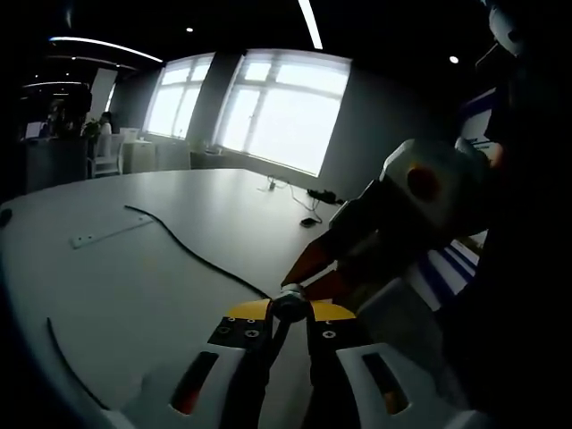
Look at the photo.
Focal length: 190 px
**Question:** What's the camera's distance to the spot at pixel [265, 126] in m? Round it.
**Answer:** 2.6 meters

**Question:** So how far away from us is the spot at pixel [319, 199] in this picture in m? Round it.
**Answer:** 1.7 meters

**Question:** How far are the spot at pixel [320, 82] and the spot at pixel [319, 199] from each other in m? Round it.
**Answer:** 1.8 meters

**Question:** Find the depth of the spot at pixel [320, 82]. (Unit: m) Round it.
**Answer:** 2.2 meters

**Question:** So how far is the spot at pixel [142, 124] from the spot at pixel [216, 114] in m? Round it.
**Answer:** 2.7 meters

